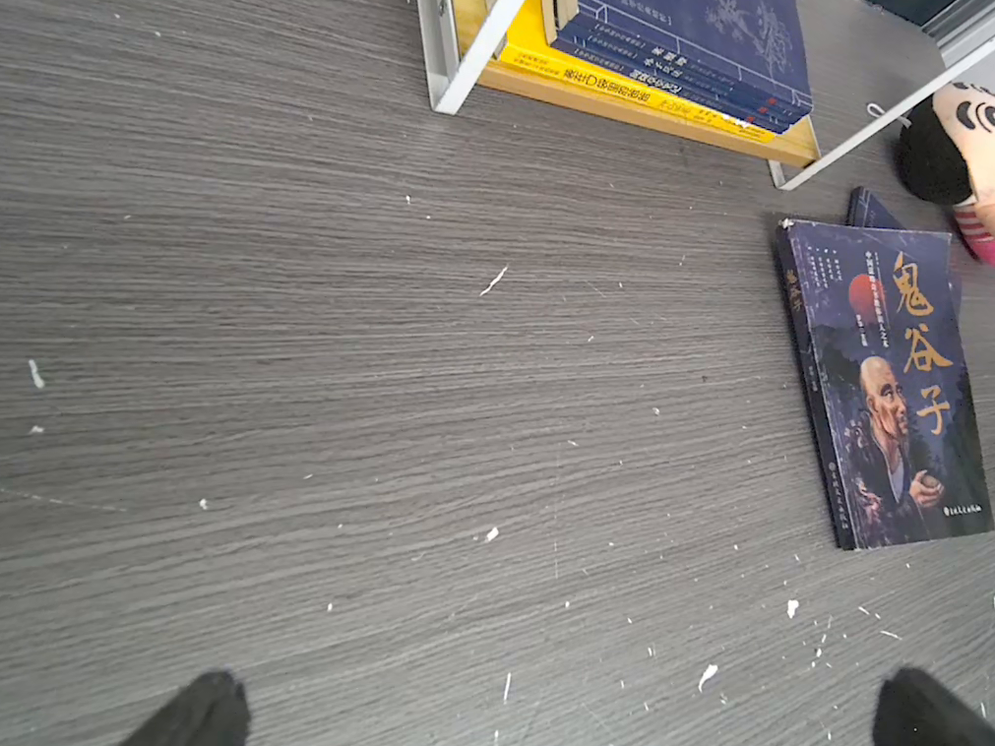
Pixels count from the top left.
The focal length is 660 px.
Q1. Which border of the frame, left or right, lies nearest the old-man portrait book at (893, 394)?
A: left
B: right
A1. B

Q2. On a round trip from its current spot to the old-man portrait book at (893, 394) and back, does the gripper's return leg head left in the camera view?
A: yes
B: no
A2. A

